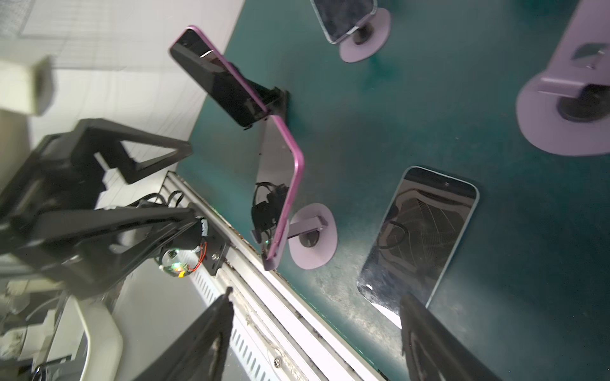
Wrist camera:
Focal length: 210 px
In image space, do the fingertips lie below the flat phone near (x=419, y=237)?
yes
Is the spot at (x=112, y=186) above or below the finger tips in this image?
above
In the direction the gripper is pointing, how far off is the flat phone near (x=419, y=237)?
10.9 cm
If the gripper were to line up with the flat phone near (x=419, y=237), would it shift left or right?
right
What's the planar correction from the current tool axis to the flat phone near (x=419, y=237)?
10.8 cm to the right, 5.7 cm down
